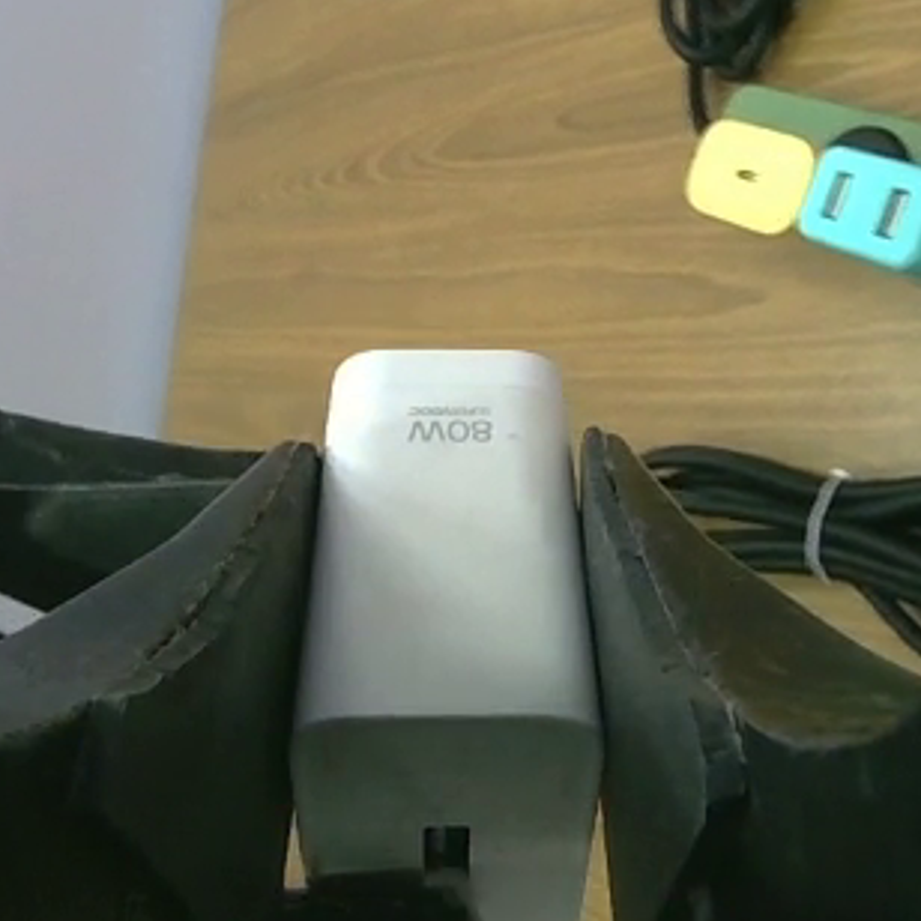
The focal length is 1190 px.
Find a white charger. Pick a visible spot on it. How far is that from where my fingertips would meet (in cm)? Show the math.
Where the fingertips would meet: at (454, 464), depth ≈ 14.9 cm
White charger: at (447, 743), depth ≈ 11.1 cm
Ahead = object depth - fingertip depth = 11.1 - 14.9 = -3.8 cm
Right of the fingertips ≈ 0.1 cm
Down from the fingertips ≈ 2.2 cm
Distance = sqrt(ahead^2 + right^2 + down^2) = sqrt((-3.8)^2 + 0.1^2 + 2.2^2) = 4.4 cm
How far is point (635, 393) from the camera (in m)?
0.466
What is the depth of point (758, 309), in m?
0.422
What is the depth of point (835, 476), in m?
0.361
